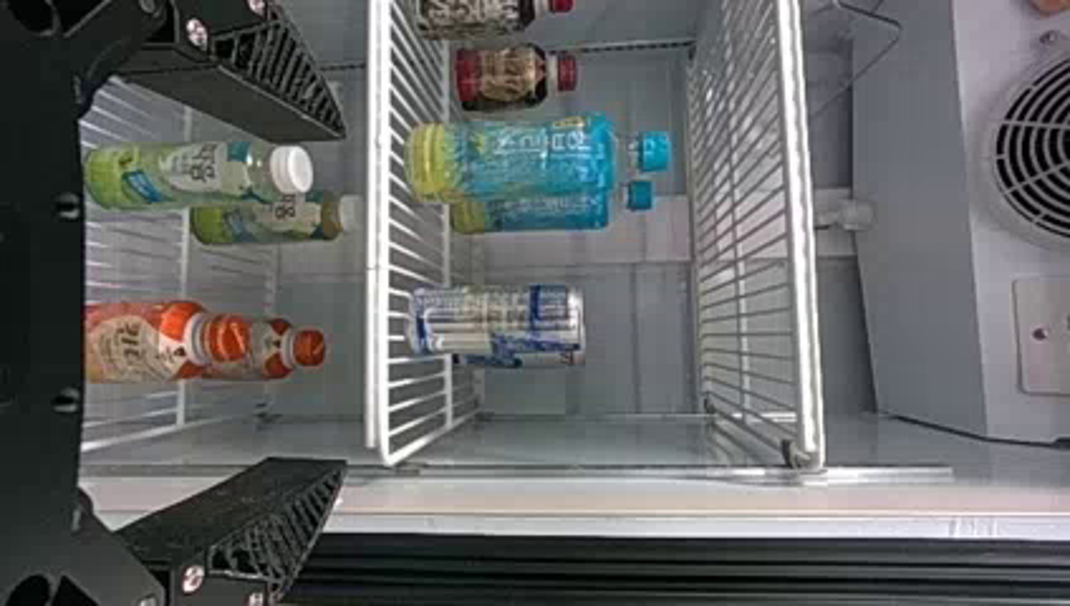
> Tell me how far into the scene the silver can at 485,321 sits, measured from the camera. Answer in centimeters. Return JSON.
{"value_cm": 41.4}
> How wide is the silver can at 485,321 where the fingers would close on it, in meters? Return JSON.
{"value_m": 0.062}
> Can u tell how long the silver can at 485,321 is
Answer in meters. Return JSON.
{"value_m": 0.137}
